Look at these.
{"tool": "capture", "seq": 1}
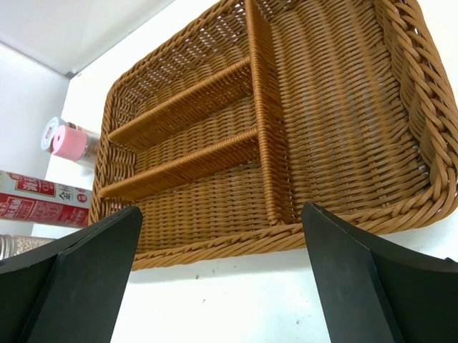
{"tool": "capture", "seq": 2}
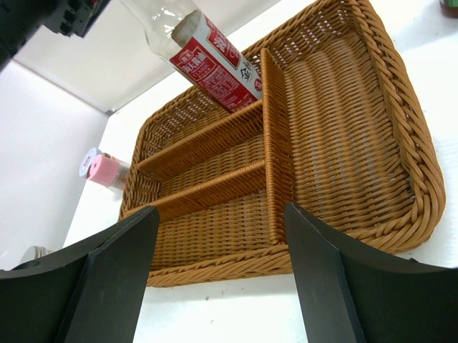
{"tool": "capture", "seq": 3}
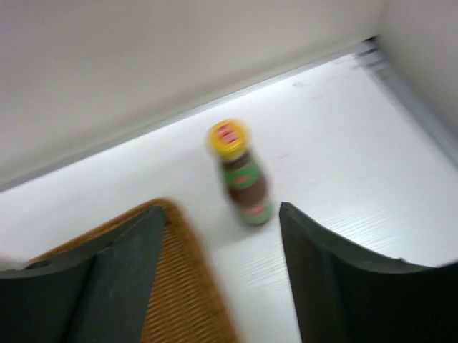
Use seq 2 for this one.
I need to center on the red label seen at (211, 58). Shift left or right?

Left

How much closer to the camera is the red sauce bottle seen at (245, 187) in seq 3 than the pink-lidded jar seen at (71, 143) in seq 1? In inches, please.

5.0 inches

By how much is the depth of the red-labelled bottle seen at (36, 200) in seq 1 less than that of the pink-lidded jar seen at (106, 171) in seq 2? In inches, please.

3.2 inches

